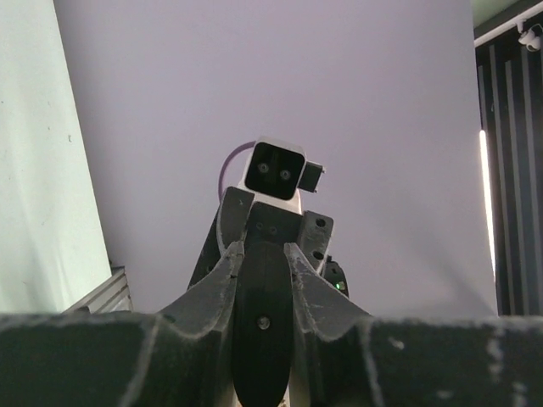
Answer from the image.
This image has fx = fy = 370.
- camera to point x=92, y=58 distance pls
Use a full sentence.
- The distance between the camera and point x=92, y=58 comes out to 84.1 centimeters.
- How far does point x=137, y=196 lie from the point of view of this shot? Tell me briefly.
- Point x=137, y=196 is at a depth of 87.9 centimeters.
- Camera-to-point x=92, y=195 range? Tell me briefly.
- Point x=92, y=195 is at a depth of 80.6 centimeters.
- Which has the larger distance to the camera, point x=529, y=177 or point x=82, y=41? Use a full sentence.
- Of point x=529, y=177 and point x=82, y=41, the camera is farther from point x=529, y=177.
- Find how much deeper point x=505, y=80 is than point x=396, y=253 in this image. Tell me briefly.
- Relative to point x=396, y=253, point x=505, y=80 is further back by 146.3 centimeters.
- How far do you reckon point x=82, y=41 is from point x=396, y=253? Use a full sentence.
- In the real scene, point x=82, y=41 and point x=396, y=253 are separated by 91.1 centimeters, point to point.
